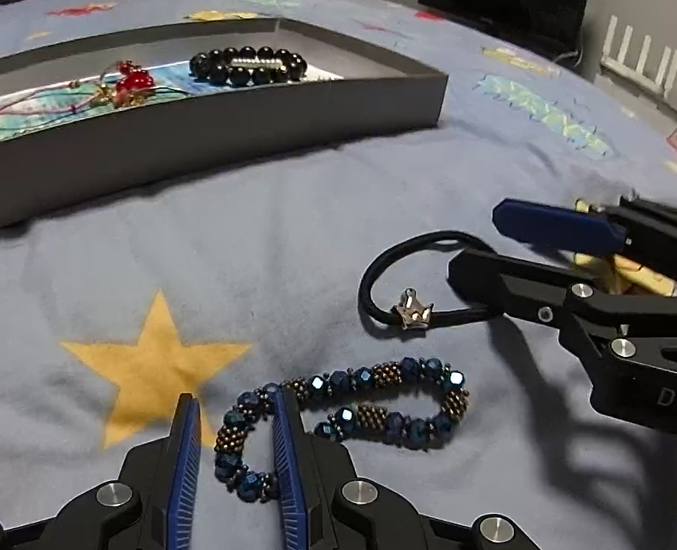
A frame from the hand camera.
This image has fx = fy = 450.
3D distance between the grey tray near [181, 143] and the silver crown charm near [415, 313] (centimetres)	11
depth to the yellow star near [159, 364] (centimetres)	11
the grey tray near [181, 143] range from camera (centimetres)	17
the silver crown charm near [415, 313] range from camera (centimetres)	14
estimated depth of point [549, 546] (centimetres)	10
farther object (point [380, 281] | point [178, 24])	point [178, 24]
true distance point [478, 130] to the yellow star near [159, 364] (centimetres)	25
